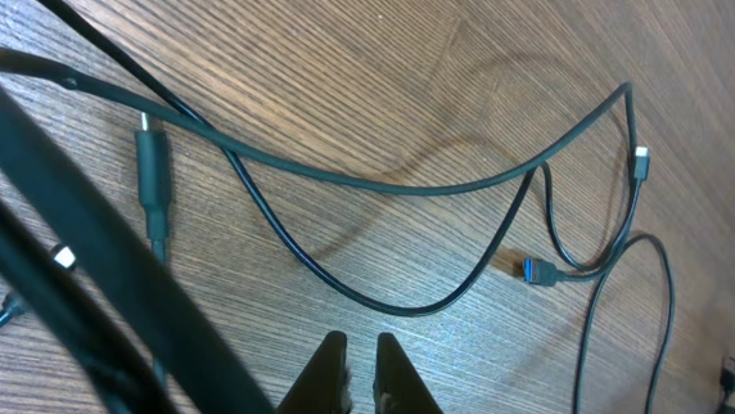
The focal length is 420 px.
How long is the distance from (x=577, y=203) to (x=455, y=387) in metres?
0.137

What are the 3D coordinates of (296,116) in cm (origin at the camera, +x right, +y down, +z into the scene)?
(-2.8, -3.5, 16.3)

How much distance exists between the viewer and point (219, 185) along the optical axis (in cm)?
15.0

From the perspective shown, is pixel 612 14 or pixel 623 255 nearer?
pixel 612 14

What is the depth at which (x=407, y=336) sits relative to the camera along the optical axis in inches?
7.85

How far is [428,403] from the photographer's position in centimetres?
6.3

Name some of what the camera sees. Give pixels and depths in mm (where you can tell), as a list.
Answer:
- small plug [539,270]: 237 mm
- thick black arm cable [116,252]

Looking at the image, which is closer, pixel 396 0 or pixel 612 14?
pixel 396 0

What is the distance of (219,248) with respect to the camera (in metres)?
0.152

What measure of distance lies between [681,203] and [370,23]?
0.308 metres

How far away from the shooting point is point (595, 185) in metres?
0.270

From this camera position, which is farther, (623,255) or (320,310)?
(623,255)

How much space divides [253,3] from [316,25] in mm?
25

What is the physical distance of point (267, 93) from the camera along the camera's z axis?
15.7 centimetres

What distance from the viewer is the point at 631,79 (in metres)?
0.284

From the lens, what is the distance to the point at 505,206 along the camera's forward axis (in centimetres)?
22.8

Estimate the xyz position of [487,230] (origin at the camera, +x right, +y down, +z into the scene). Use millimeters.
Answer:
(64, 13, 222)

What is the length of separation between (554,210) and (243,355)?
0.192 metres
